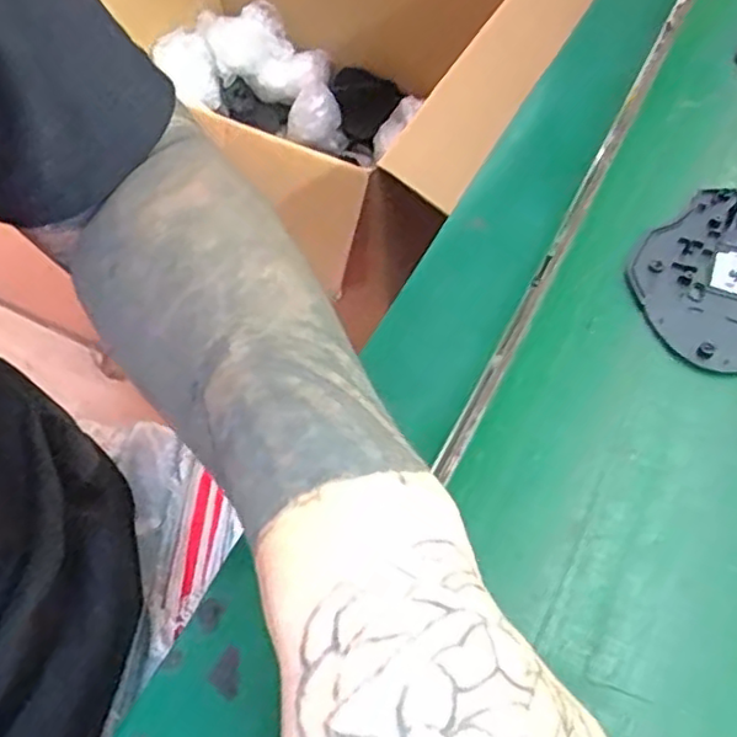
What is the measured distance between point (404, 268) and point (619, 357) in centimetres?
26.4

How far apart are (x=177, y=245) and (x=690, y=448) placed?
8.17 inches

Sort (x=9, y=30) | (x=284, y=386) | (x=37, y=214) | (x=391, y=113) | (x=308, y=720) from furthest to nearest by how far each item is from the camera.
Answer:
1. (x=391, y=113)
2. (x=37, y=214)
3. (x=9, y=30)
4. (x=284, y=386)
5. (x=308, y=720)

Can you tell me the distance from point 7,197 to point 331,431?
0.16 metres

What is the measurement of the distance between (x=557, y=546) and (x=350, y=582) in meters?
0.12

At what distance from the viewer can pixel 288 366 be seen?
219 millimetres

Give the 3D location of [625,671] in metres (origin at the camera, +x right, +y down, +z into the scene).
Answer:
(0.086, 0.101, 0.247)

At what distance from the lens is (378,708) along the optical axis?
0.515ft

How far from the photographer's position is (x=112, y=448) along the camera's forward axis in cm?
45.2

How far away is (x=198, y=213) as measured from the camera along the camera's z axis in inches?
10.56

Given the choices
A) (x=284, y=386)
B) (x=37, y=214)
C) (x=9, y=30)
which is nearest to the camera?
(x=284, y=386)

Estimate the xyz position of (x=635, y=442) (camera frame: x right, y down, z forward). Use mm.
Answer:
(105, 29, 285)

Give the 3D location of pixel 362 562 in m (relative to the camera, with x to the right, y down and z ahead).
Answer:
(-0.001, 0.044, 0.173)

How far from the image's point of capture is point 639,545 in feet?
0.88

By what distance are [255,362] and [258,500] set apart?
4.5 cm

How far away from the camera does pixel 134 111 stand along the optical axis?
0.28 meters

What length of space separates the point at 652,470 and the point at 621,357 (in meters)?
0.05

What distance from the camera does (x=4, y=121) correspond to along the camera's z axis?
248 millimetres

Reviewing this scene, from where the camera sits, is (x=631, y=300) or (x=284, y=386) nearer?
(x=284, y=386)

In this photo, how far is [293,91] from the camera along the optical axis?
39.08 inches

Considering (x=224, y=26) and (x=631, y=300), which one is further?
(x=224, y=26)

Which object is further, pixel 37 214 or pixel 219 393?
pixel 37 214

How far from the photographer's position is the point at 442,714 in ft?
0.52
